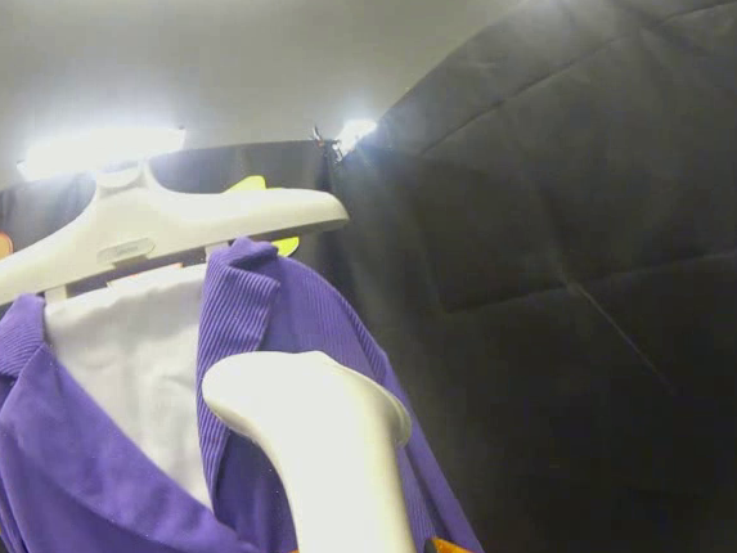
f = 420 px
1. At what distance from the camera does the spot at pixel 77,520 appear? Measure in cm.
About 19.3 cm.
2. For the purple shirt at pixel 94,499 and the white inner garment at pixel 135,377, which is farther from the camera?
The white inner garment.
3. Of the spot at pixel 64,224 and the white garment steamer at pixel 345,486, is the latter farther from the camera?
Nope.
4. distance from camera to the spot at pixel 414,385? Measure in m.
About 1.073 m.
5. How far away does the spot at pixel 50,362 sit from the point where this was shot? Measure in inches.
About 9.0 in.
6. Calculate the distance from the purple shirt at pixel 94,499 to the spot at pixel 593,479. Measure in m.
About 0.748 m.
